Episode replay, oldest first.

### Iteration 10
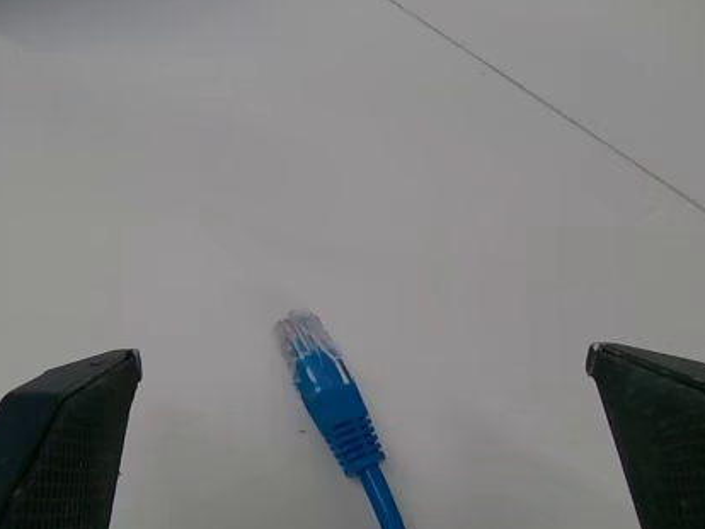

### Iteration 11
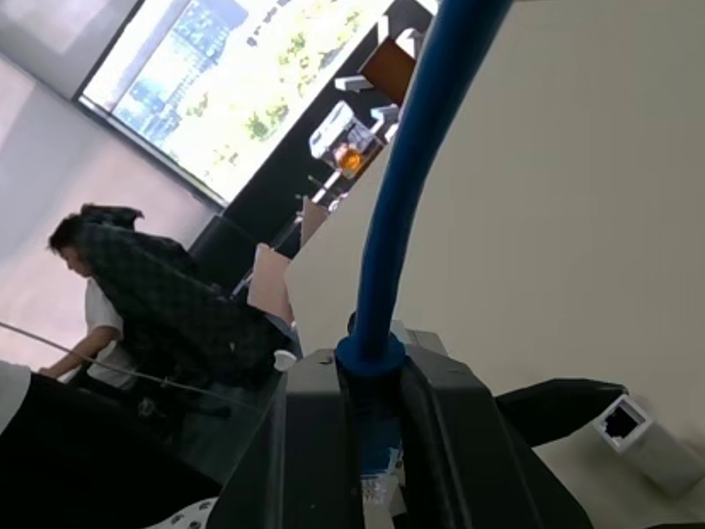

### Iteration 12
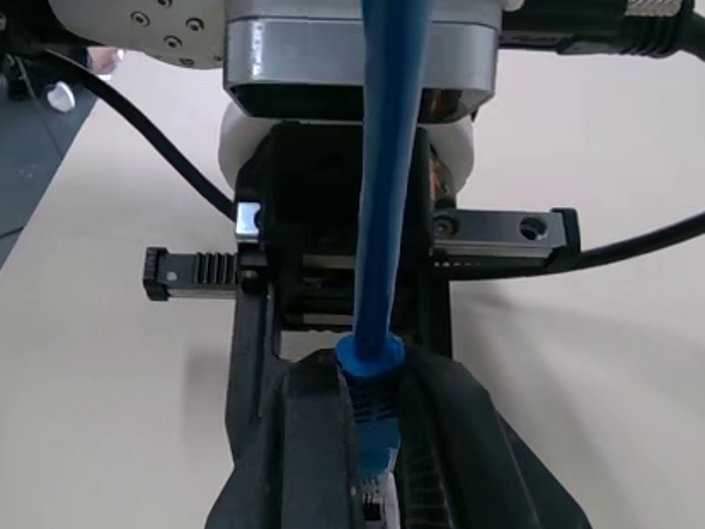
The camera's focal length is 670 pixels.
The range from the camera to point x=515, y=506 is 6.5 cm.
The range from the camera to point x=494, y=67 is 10.0 cm.
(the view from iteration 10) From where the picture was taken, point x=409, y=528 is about 15.1 cm away.
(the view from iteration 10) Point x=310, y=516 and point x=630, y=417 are 7.9 cm apart.
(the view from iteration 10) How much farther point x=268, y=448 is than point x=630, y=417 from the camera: 5.9 cm.
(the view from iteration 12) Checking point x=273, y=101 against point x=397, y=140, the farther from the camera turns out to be point x=273, y=101.
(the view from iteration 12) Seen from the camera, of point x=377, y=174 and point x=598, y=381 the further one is point x=598, y=381.
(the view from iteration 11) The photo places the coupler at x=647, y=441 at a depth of 23.5 cm.
